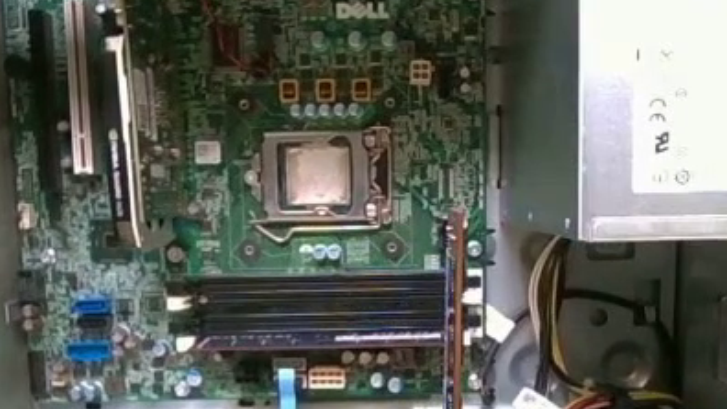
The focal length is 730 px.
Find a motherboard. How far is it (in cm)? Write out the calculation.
Position in the image: (250, 138)
Edges: (15, 152), (485, 147)
Span in the image = √((485 − 15)² + (152 − 147)²) = 470 px
True span ≈ 24.3 cm
Distance = focal length × true span ÷ span in the image = 730 × 24.3 ÷ 470 = 37.7 cm
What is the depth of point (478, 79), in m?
0.38
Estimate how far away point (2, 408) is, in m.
0.36
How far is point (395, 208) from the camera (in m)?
0.38
